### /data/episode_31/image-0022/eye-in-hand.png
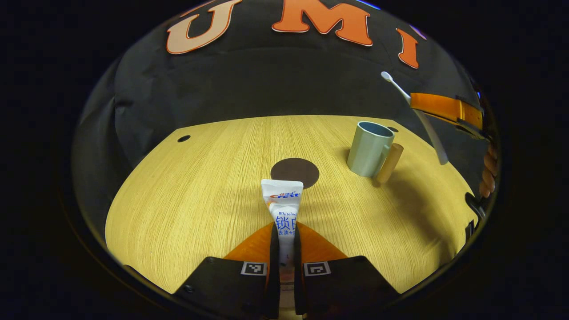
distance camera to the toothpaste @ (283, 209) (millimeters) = 142
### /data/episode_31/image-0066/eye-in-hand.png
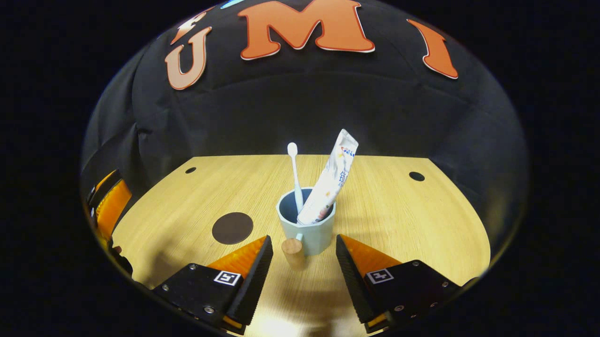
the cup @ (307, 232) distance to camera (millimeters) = 151
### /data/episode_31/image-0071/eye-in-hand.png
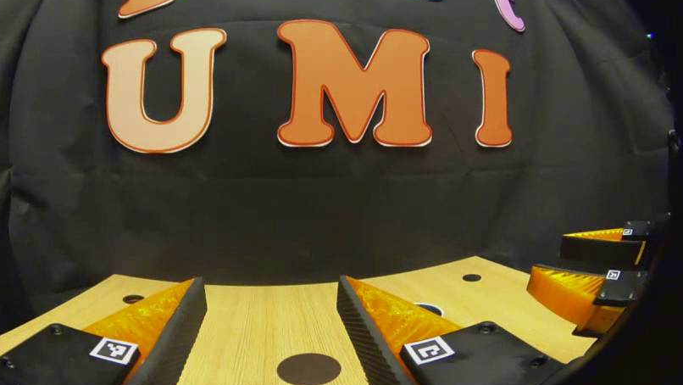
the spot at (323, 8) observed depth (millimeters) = 514
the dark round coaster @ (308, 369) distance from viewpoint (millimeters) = 312
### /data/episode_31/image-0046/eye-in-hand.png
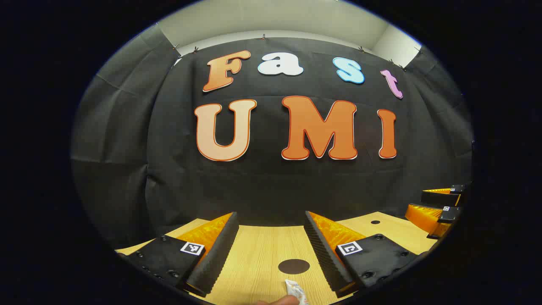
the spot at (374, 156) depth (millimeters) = 568
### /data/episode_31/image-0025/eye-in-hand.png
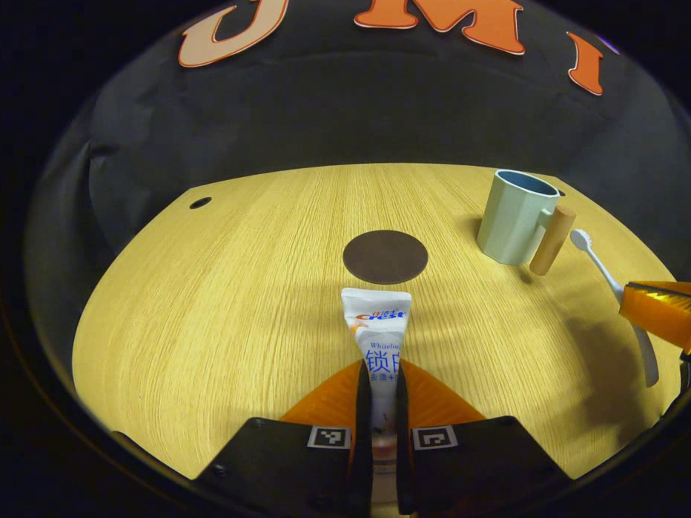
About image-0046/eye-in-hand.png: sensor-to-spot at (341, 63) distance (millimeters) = 574
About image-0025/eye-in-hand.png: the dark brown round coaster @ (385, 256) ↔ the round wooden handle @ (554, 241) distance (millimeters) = 162
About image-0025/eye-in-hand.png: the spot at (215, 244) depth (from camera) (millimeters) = 282
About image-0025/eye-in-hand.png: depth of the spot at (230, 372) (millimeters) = 150
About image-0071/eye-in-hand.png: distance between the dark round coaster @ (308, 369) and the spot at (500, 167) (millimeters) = 759
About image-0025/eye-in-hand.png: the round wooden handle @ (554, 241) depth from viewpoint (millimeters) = 139
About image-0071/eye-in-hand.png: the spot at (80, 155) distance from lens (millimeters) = 411
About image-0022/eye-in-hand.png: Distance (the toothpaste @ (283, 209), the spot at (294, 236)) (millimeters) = 37
